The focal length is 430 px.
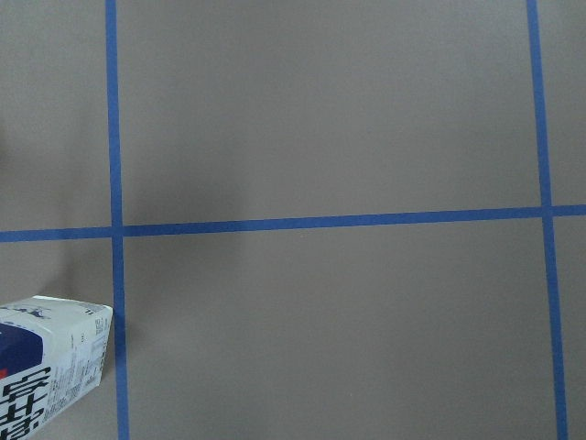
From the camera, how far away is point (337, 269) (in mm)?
395

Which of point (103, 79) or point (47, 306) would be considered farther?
point (103, 79)

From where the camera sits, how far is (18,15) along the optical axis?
1.303 ft

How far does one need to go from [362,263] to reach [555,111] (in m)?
0.235

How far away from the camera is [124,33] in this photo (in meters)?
0.398

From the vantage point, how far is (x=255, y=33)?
1.315ft

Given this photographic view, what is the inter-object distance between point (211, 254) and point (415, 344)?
0.673 feet

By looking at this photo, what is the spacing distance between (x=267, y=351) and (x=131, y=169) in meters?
0.210

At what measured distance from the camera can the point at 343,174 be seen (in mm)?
398

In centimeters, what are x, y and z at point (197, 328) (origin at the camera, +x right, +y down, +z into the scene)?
(-8.8, 9.7, 39.0)

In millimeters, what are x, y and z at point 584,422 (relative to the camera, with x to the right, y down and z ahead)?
(272, 186, 394)

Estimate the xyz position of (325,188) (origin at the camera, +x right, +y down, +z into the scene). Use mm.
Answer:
(30, -32, 397)

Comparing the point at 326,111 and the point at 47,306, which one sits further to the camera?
the point at 326,111

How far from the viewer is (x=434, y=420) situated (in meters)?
0.392

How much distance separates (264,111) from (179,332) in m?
0.218

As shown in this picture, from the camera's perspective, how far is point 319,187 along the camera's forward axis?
0.397 metres

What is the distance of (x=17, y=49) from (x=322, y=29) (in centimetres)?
28.6

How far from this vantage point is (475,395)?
1.290 ft

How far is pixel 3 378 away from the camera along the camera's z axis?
0.247 m

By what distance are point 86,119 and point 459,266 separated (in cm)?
37.2
